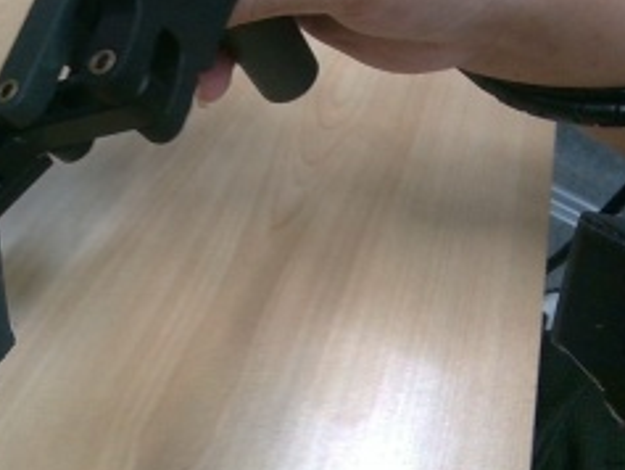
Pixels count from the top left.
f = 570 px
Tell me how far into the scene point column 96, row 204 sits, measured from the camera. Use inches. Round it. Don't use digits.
nine inches
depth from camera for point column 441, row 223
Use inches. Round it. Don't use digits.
twelve inches
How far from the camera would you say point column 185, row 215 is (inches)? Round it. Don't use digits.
ten inches
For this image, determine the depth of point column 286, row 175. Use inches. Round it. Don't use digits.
eleven inches
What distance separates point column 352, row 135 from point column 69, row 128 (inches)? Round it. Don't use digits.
nine inches
